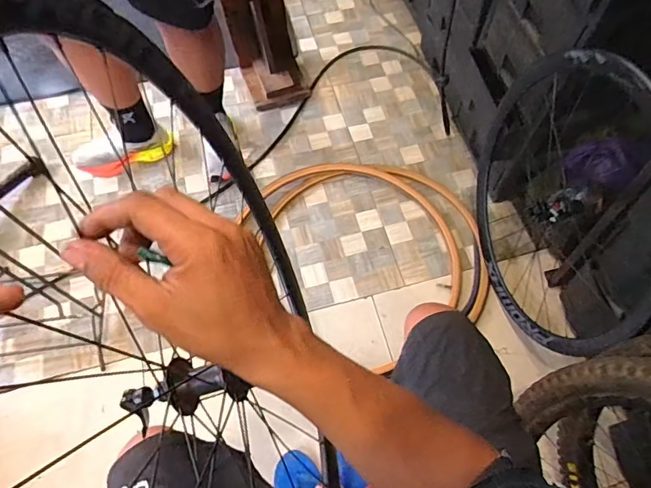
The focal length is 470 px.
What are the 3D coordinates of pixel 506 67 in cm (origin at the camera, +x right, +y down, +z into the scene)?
(47.6, -45.8, 119.8)

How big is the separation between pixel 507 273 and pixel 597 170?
0.351m

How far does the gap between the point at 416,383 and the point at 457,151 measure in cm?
102.4

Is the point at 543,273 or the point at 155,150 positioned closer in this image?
the point at 543,273

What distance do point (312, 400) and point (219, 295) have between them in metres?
0.106

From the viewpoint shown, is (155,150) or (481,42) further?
(155,150)

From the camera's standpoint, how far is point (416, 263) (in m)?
1.273

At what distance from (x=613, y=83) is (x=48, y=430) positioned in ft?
4.892

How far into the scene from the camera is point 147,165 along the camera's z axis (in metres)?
1.472

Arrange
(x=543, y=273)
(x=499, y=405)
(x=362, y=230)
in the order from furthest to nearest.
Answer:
(x=362, y=230)
(x=543, y=273)
(x=499, y=405)

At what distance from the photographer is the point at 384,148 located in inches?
58.95

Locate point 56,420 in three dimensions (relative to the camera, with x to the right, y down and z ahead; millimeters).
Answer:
(-678, 453, 1243)

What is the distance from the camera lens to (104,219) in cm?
28.8

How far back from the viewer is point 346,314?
122.1 centimetres

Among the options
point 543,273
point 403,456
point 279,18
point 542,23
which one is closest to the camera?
point 403,456

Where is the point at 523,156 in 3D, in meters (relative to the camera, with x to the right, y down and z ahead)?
(0.517, -0.225, 1.177)

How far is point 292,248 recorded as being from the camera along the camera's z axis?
4.388ft

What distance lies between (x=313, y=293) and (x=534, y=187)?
24.21 inches

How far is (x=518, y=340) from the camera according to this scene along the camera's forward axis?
1.136 meters

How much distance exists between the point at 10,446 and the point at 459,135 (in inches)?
58.89

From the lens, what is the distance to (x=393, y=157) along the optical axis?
1.492m

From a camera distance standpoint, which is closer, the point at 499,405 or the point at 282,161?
the point at 499,405

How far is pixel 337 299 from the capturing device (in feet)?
4.068
